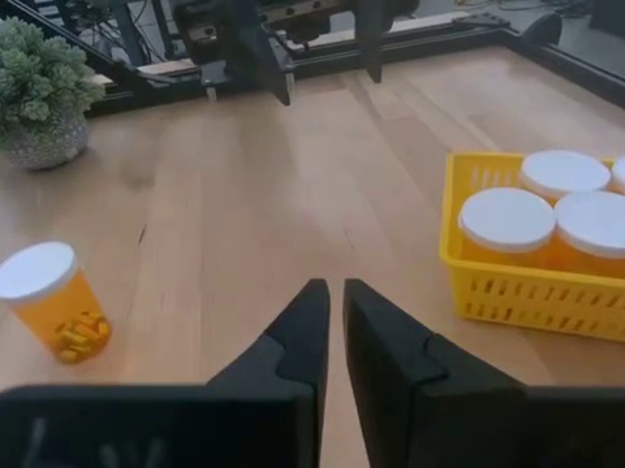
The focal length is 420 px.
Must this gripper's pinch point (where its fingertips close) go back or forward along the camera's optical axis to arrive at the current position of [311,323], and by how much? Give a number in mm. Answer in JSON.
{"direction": "back", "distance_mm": 31}

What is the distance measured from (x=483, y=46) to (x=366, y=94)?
0.223m

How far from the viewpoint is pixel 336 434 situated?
0.210m

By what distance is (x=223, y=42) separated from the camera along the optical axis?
303mm

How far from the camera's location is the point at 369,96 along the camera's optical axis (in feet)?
1.704

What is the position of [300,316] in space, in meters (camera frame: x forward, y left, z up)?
(0.081, 0.002, -0.016)

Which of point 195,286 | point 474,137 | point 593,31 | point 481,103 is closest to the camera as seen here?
point 195,286

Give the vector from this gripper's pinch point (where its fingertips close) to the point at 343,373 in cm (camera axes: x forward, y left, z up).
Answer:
(12.7, -1.0, -6.0)

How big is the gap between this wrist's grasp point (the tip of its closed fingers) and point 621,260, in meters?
0.173

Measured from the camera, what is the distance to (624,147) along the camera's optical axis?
15.12 inches

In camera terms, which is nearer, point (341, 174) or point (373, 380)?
point (373, 380)

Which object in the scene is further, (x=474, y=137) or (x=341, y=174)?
(x=474, y=137)

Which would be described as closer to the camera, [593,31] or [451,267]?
[451,267]

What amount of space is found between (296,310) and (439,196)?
294mm

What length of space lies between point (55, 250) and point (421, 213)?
0.839 ft

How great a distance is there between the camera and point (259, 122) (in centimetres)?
49.5

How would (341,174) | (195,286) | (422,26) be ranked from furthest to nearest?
(422,26)
(341,174)
(195,286)

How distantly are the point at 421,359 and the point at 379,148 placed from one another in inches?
14.78

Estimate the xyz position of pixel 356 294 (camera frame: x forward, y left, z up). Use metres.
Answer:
(0.098, -0.010, -0.014)

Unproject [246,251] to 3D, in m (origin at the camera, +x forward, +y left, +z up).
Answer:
(0.322, 0.050, -0.013)

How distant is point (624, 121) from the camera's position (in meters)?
0.420

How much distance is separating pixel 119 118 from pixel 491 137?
0.452 meters

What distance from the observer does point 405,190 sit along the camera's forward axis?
365 millimetres

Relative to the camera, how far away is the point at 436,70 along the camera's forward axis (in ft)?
1.846

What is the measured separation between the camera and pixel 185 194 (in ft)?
1.284

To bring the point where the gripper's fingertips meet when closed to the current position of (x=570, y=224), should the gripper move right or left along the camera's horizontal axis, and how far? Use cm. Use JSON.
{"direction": "right", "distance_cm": 12.1}

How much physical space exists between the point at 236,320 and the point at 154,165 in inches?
9.56
